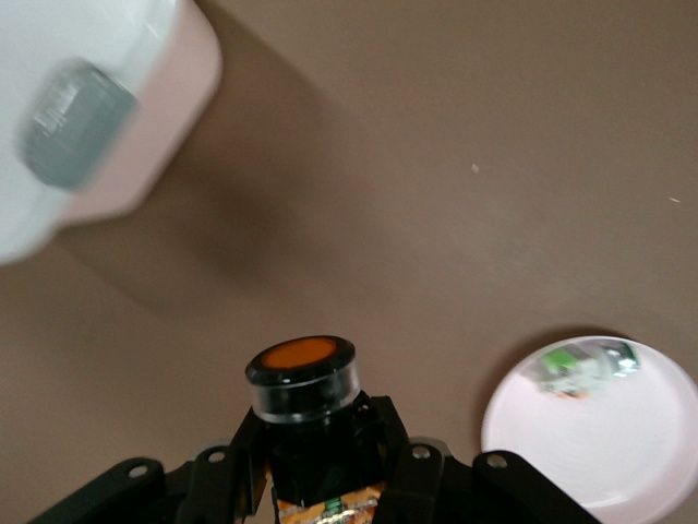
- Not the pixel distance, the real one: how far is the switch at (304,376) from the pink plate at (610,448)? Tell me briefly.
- About 38.1 centimetres apart.
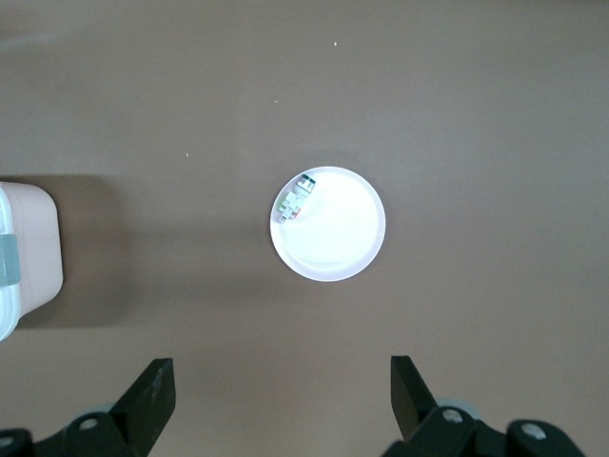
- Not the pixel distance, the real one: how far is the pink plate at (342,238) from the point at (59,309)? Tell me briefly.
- About 49.6 centimetres apart.
